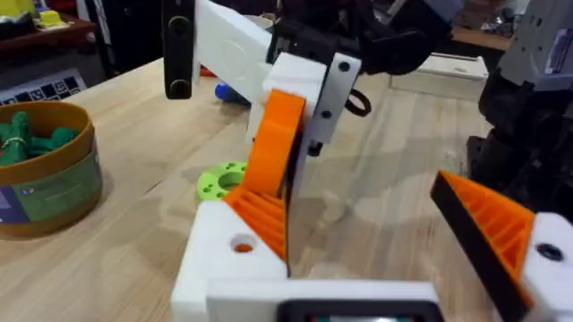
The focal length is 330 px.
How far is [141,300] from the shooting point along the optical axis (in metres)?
0.298

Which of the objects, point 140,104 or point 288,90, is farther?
point 140,104

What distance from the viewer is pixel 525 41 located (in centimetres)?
33.9

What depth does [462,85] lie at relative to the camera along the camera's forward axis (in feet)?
2.260

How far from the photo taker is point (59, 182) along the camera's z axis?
32.6 cm

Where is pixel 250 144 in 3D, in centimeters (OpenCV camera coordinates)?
(-5.3, -3.2, 51.5)

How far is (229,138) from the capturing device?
527mm

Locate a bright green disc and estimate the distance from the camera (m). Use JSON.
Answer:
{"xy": [220, 183], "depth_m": 0.416}

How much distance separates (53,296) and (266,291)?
29.3 cm

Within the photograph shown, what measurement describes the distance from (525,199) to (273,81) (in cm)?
36.6

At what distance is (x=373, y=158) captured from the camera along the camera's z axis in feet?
1.643

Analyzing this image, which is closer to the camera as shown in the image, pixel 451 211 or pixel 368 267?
pixel 451 211

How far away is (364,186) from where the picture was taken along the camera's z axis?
446 millimetres

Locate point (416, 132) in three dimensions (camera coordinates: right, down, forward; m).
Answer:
(0.233, -0.055, 0.572)

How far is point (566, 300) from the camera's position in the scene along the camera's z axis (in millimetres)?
129

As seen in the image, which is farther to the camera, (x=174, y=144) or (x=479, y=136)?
(x=479, y=136)

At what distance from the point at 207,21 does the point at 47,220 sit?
26.4 centimetres

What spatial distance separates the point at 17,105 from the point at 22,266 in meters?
0.186
